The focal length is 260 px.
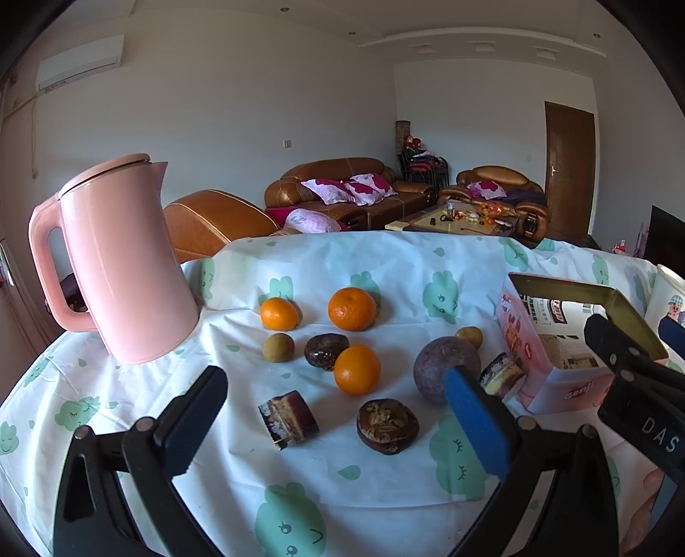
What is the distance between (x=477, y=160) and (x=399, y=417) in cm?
452.8

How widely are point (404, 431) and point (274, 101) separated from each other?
118.98 inches

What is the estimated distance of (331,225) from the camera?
1.38 metres

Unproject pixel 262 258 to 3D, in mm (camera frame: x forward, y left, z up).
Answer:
(313, 89, 43)

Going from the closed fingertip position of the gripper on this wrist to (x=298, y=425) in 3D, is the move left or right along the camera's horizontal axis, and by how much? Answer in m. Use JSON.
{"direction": "left", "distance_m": 0.022}

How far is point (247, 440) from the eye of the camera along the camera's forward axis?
6.15 inches

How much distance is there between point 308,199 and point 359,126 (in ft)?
6.14

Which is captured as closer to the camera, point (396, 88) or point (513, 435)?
point (513, 435)

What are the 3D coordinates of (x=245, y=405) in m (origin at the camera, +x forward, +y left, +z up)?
(0.183, 0.070, -0.088)

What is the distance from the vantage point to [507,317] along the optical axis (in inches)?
8.77

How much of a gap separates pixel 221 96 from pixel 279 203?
127.0 cm

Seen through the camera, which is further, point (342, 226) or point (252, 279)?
point (342, 226)

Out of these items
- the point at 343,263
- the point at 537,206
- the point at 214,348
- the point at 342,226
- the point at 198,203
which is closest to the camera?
the point at 214,348

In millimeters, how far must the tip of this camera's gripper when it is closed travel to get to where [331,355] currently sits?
78

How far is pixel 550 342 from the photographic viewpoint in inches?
8.03

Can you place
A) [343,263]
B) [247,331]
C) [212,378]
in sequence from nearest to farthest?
[212,378] → [247,331] → [343,263]

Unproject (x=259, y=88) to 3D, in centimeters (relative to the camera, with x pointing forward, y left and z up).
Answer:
(200.5, 77.6, 209.9)

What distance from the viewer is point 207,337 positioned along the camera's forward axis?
0.25 meters

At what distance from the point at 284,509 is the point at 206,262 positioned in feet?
1.01

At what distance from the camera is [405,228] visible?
1629 millimetres

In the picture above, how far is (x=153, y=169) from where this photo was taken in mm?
208

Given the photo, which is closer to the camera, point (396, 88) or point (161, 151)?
point (161, 151)

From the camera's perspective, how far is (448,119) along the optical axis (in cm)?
333.1

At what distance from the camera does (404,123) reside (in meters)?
3.81

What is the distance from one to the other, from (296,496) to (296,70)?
343.2cm

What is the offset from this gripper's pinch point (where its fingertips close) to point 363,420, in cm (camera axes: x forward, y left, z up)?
(2.4, -1.9, -4.7)

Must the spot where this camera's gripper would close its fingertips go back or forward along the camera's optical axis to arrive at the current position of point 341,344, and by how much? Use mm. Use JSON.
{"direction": "forward", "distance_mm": 86}
